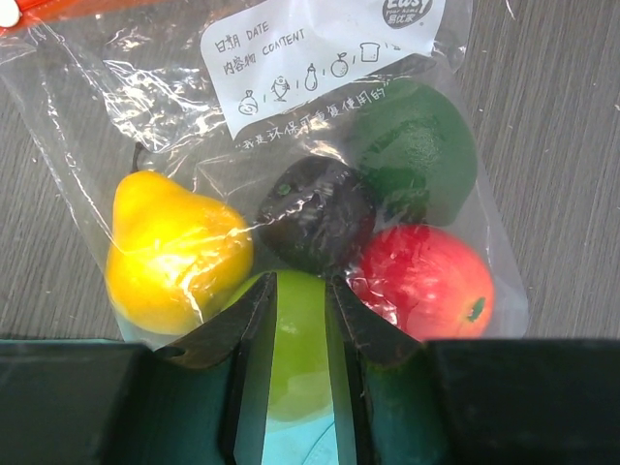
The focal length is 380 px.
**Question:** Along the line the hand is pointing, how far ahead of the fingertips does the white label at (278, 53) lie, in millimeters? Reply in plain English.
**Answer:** Along where the gripper points, the separation between its tips and the white label at (278, 53) is 115 millimeters.

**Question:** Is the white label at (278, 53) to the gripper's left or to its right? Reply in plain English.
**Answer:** Relative to the gripper, the white label at (278, 53) is on the left.

